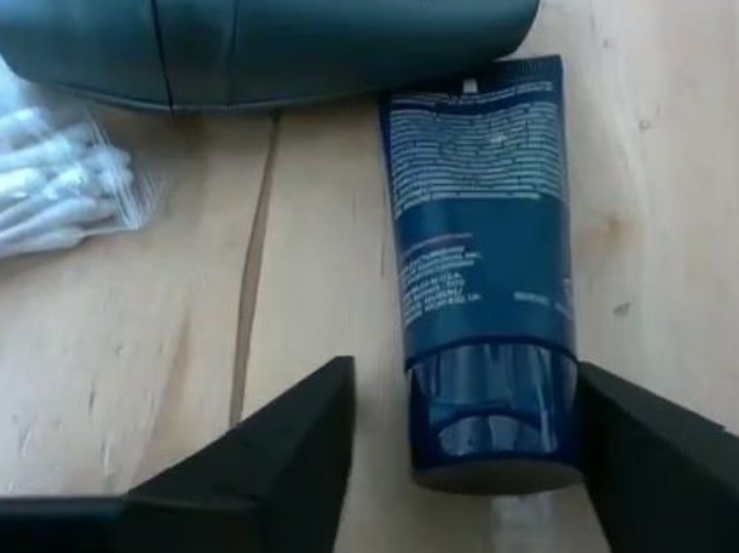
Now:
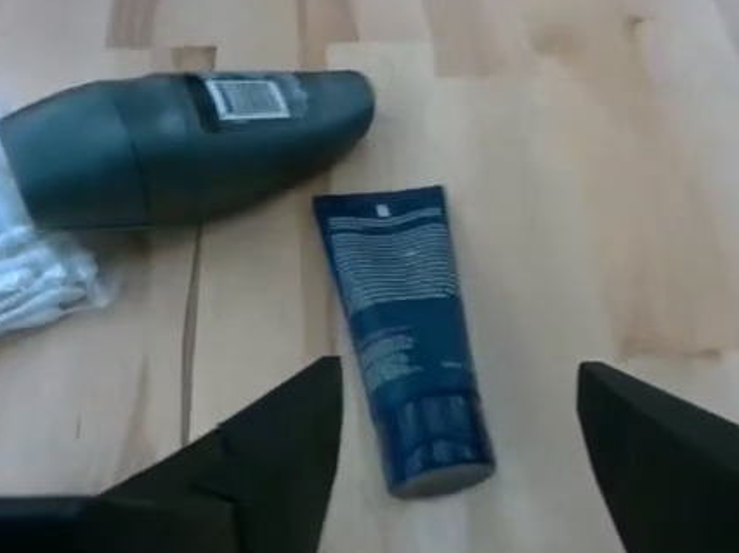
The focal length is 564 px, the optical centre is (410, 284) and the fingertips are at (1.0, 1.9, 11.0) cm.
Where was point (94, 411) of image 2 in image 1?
[118, 375]
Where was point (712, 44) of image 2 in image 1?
out of view
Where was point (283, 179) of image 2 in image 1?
[389, 77]
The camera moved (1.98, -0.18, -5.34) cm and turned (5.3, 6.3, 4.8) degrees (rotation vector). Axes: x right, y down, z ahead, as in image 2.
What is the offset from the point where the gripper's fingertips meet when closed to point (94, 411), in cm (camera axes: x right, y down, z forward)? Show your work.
Same point in image 1: (118, 375)
Lens distortion: small
Without the rotation = (118, 375) rotated by (-5.3, -6.3, -4.8) degrees = (38, 467)
Parallax in x = 38 − 94 = -56 px
Pixels from centre = 38 − 410 = -372 px
Depth = (focal length × move right − pixels from centre × move ahead) ÷ parallax = (564 × 1.98 − (-372) × (-5.34)) ÷ (-56) = (1116.72 − 1986.48) ÷ (-56) = -869.76 ÷ (-56) = 15.5 cm
Right of the camera = (x − centre x) × depth ÷ focal length = (94 − 410) × 15.5 ÷ 564 = -8.7 cm
Down from the camera = (y − centre y) × depth ÷ focal length = (411 − 284) × 15.5 ÷ 564 = 3.5 cm
From the fingertips = (right, down, depth) − fingertips = (-8.7, 3.5, 15.5) − (1.0, 1.9, 11.0) = (-9.7, 1.6, 4.5) cm
Between the fingers? no
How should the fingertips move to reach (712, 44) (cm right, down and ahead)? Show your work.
Same point in image 1: out of view, so can't triangulate
Estimated depth ≈ 24.3 cm
Right of the camera ≈ 13.1 cm
Down from the camera ≈ -10.5 cm
From the fingertips = (right, down, depth) − fingertips = (13.1, -10.5, 24.3) − (1.0, 1.9, 11.0) = (12.1, -12.4, 13.3) cm
Between the fingers? no
